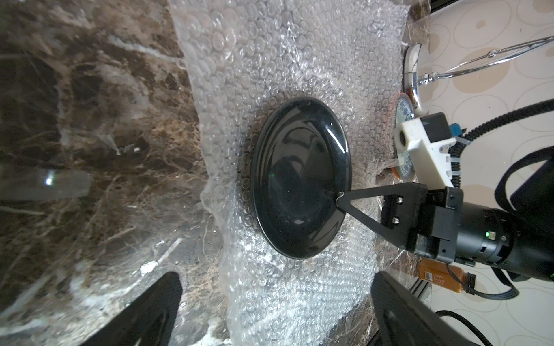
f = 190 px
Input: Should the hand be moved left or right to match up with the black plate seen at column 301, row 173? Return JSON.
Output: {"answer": "right"}
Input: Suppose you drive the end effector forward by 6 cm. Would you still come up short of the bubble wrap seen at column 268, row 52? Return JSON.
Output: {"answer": true}
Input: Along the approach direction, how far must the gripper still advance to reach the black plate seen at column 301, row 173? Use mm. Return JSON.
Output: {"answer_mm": 122}
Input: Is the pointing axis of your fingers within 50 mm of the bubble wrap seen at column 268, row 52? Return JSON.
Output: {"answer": false}
